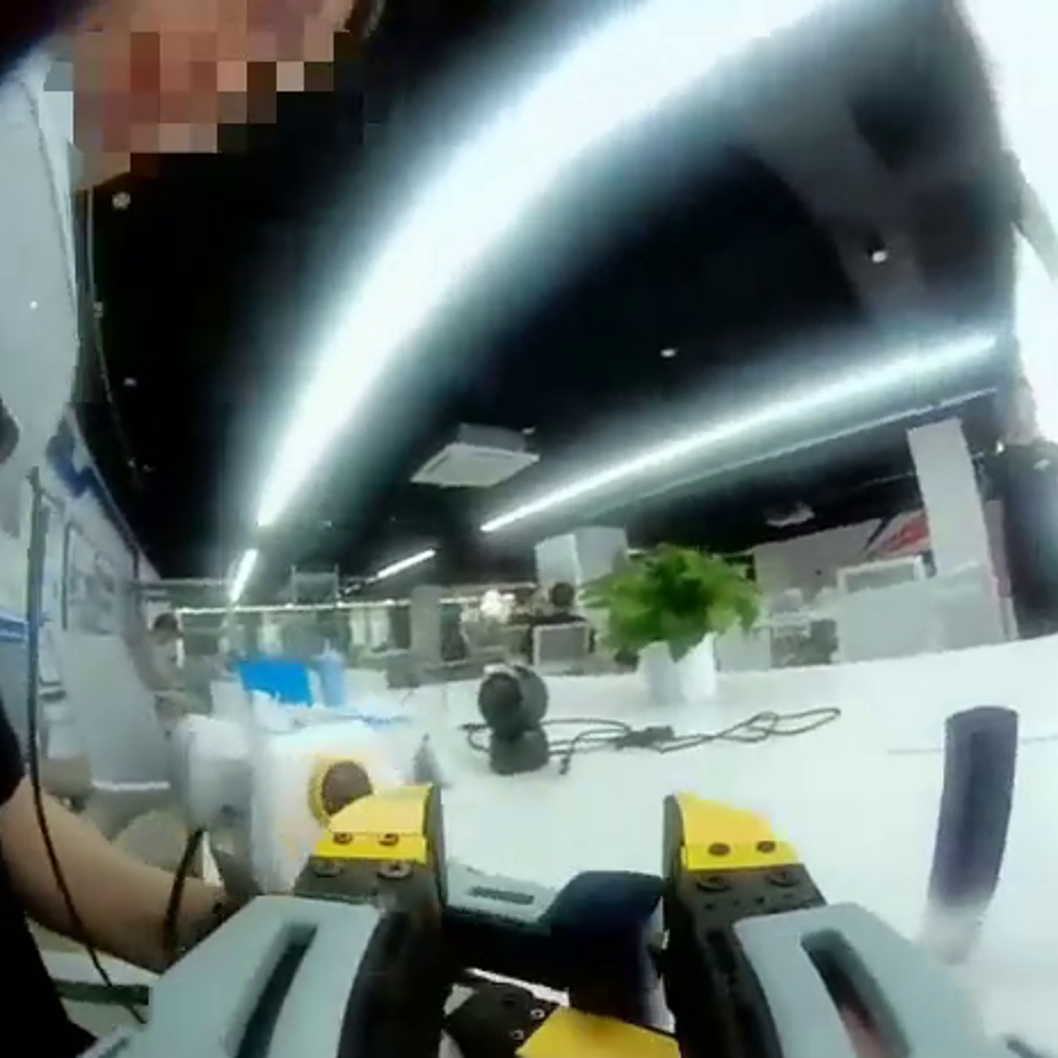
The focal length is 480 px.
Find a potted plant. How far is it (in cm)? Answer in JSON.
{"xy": [670, 599], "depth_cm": 86.7}
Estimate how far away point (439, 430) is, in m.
3.514
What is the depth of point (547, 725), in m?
0.847
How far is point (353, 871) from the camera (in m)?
0.065
